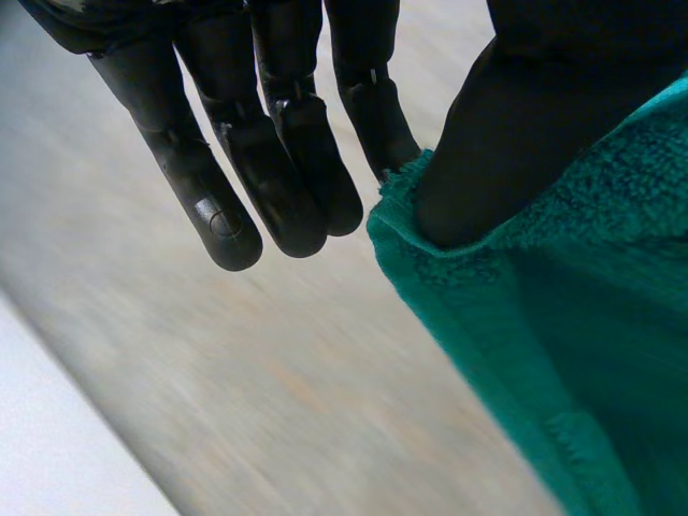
> depth from camera for point column 171, row 237
A. 21.4 centimetres B. 67.5 centimetres C. 38.0 centimetres D. 119.9 centimetres
B
> I want to know how far point column 34, row 429 is from the camera.
A. 62.0 centimetres B. 349.8 centimetres C. 110.4 centimetres D. 196.5 centimetres
A
> Which one's further back, point column 436, row 92 or point column 52, row 303?
A. point column 52, row 303 B. point column 436, row 92
A
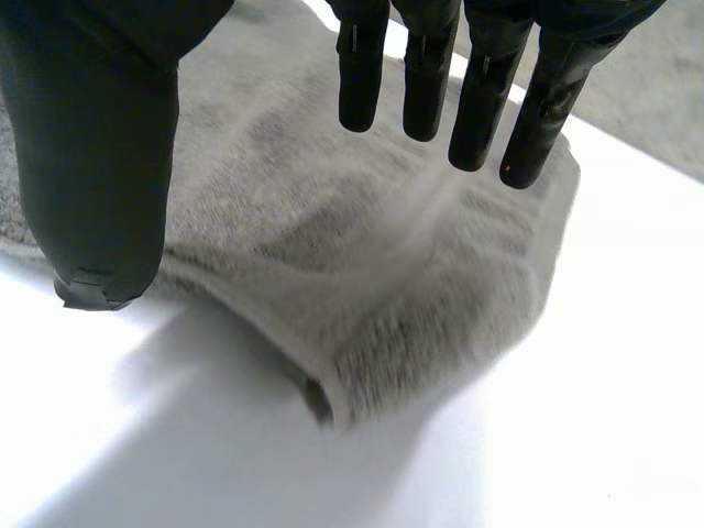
> depth from camera for point column 622, row 306
A. 50.3 centimetres B. 26.1 centimetres
B
> I want to know how far point column 169, row 336 is from the camera.
A. 8.5 centimetres B. 14.8 centimetres
B
> Which one's further back, point column 465, row 457 or point column 672, row 446?
A. point column 672, row 446 B. point column 465, row 457
A
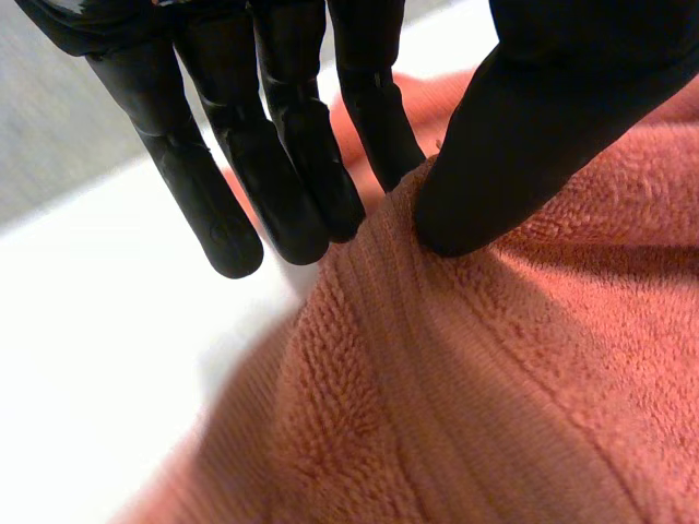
> depth from camera for point column 43, row 205
A. 56.9 centimetres B. 108.5 centimetres
A
> I want to know how far point column 115, row 187 is from the camera.
A. 52.1 centimetres B. 95.9 centimetres C. 15.3 centimetres D. 28.2 centimetres
A
> Which one's further back, point column 8, row 298 or point column 62, row 71?
A. point column 8, row 298 B. point column 62, row 71
B
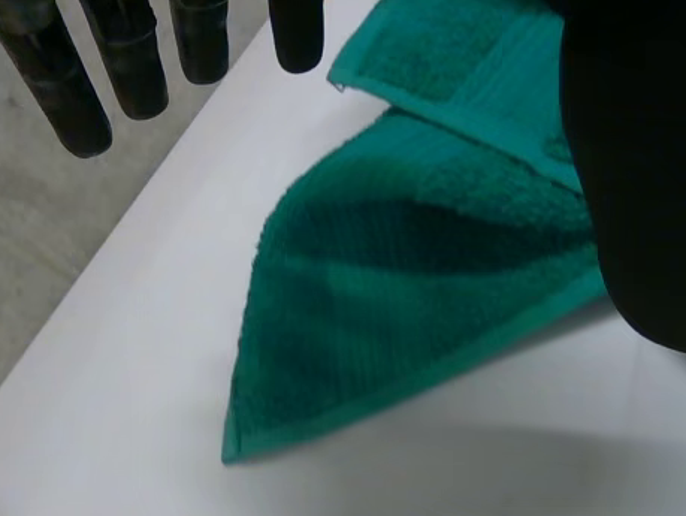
> depth from camera for point column 201, row 111
A. 6.8 centimetres B. 14.9 centimetres C. 32.6 centimetres D. 71.1 centimetres
D
> I want to know how far point column 35, row 280 is from the camera.
A. 55.6 centimetres B. 33.8 centimetres C. 91.4 centimetres D. 150.4 centimetres
A
> Which one's further back, point column 62, row 340 or point column 180, row 147?
A. point column 62, row 340 B. point column 180, row 147
B
